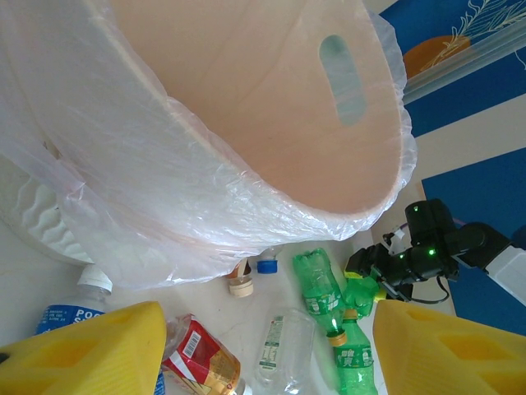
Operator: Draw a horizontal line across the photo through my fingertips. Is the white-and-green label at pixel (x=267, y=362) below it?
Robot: Yep.
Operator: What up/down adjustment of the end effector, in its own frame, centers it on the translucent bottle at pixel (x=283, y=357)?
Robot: You'd move 30.8 cm down.
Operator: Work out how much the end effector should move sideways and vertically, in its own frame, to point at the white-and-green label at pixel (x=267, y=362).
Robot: You'd move 0.2 cm right and 31.8 cm down.
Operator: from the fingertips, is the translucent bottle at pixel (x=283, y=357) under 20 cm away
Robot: Nope
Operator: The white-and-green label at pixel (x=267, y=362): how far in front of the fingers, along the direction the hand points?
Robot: Around 22.6 cm to go.
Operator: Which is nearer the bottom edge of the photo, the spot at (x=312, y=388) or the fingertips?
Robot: The spot at (x=312, y=388) is nearer the bottom of the photo than the fingertips.
